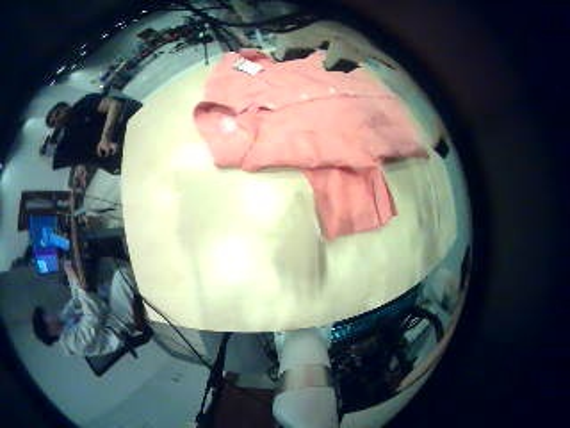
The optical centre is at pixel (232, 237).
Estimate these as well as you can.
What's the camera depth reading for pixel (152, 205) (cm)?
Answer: 29.2 centimeters.
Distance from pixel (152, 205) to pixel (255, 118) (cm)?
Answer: 29.4 centimeters.
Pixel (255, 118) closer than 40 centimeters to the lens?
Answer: Yes.
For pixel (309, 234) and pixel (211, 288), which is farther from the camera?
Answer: Pixel (211, 288).
